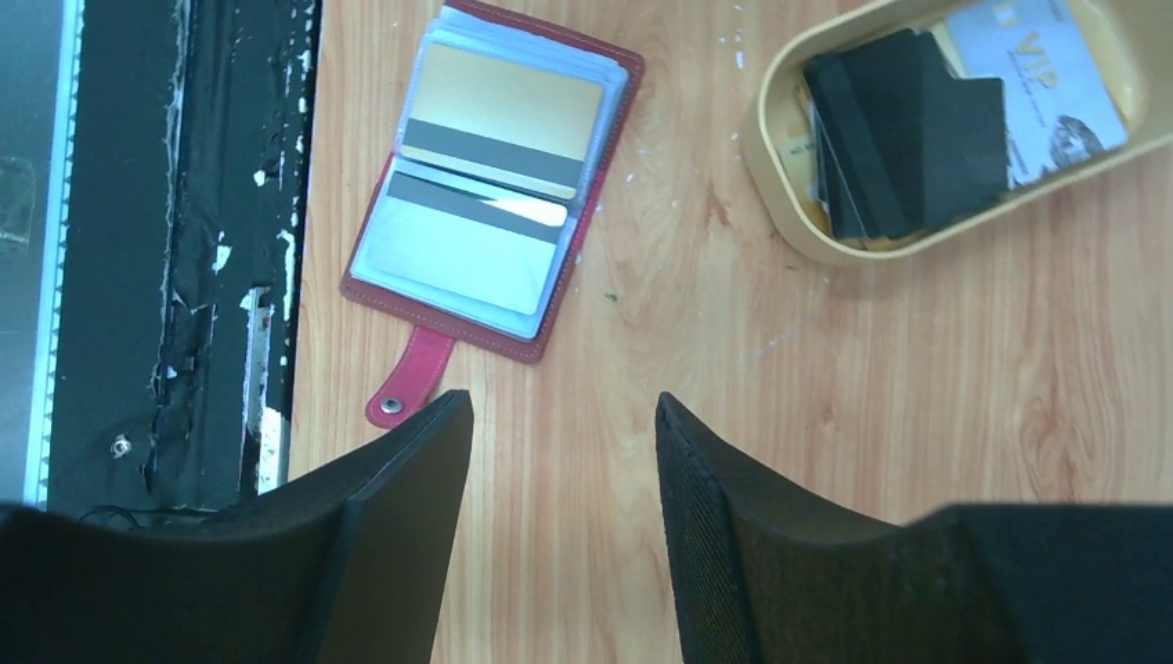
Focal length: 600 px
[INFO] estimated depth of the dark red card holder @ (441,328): 0.287m
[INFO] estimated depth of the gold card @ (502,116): 0.277m
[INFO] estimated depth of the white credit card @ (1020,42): 0.270m
